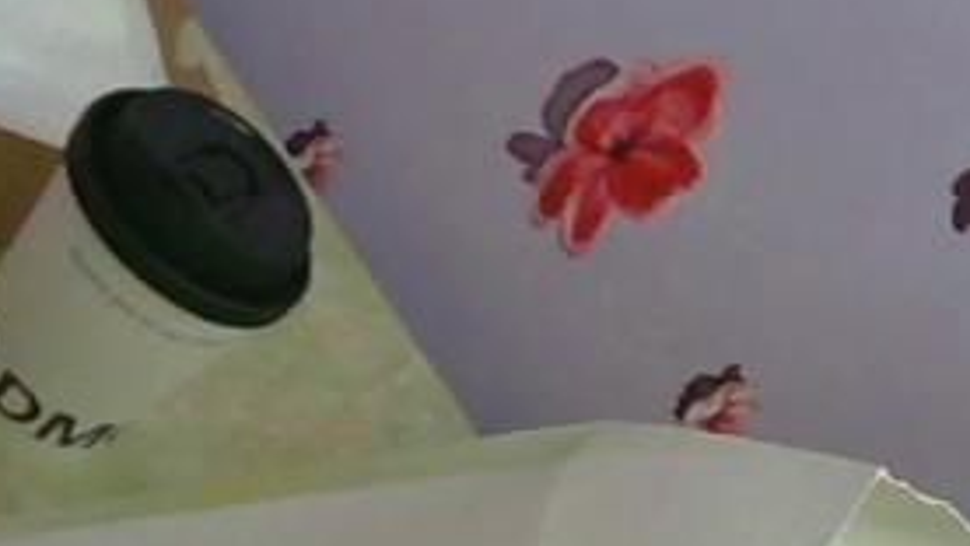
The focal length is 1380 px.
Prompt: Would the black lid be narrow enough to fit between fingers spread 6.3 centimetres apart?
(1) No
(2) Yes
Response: 1

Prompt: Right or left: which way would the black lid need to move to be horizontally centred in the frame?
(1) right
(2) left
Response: 1

